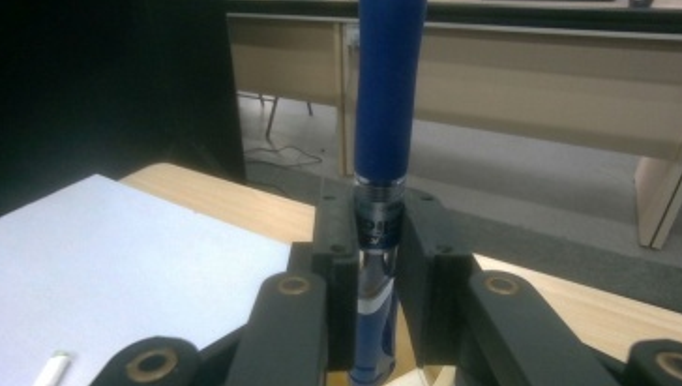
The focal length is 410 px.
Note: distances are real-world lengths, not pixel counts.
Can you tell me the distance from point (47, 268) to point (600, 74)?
1469mm

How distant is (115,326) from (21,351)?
0.217 ft

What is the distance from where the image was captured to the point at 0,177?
31.01 inches

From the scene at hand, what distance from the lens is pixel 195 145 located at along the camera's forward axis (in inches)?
52.50

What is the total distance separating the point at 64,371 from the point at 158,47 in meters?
1.07

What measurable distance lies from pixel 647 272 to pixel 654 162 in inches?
17.28

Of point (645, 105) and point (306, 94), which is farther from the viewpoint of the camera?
point (306, 94)

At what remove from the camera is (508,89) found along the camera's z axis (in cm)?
143.5

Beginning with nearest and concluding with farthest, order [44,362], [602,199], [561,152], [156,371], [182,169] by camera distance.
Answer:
[156,371], [44,362], [182,169], [602,199], [561,152]

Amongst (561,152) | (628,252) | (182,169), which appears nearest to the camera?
(182,169)

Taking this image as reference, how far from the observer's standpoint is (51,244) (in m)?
0.42

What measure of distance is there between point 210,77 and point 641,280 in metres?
1.52

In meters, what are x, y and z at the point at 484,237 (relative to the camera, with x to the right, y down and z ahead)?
(0.538, 0.165, 1.535)

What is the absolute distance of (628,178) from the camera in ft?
6.13

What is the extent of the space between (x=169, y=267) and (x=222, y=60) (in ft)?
3.26

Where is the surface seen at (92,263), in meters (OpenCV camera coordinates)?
(-0.242, 0.068, 0.391)

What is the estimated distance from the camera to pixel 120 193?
50.5 centimetres

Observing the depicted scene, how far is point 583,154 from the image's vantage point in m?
2.09

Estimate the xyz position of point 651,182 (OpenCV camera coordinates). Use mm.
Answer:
(1132, -38, 1488)

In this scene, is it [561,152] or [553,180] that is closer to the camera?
[553,180]

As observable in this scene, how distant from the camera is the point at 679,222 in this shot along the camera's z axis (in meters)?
1.57

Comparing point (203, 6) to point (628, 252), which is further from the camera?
point (628, 252)

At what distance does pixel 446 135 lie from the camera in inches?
91.67
